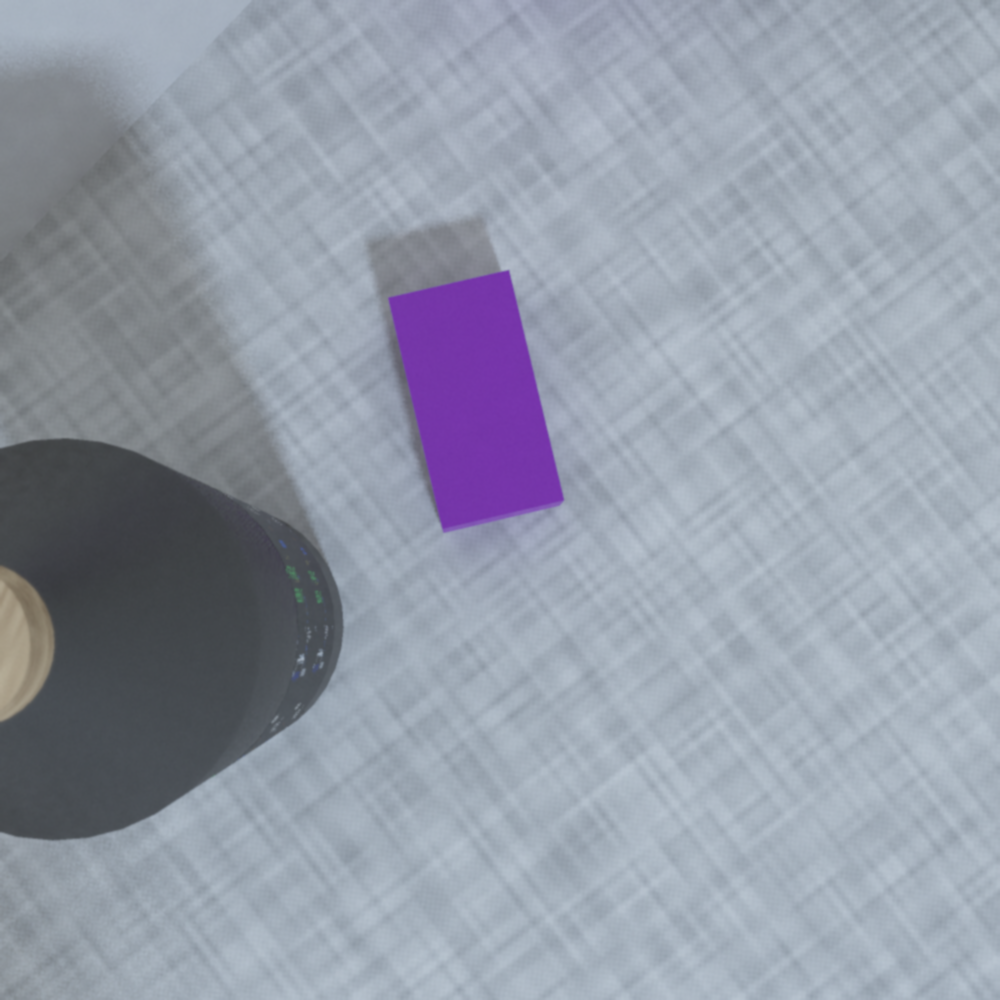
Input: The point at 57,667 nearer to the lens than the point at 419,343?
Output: yes
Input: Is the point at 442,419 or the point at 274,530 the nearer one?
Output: the point at 274,530
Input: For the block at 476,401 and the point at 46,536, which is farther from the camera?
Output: the block at 476,401
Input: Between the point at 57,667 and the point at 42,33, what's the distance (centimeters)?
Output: 26.6 cm
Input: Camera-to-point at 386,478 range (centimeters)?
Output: 58.7 cm
